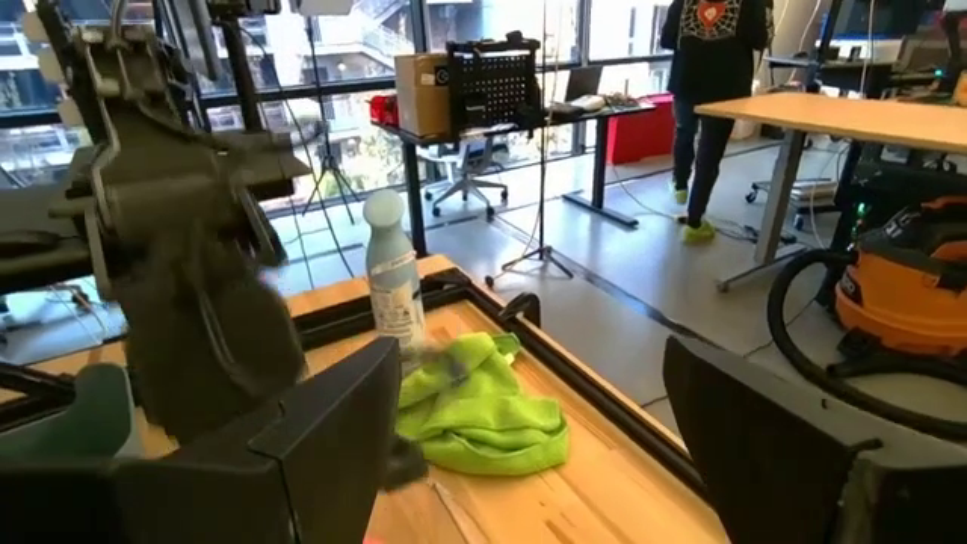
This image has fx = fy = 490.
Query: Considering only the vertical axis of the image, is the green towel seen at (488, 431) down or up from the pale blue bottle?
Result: Down
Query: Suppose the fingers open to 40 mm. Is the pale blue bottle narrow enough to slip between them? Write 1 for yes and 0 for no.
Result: 0
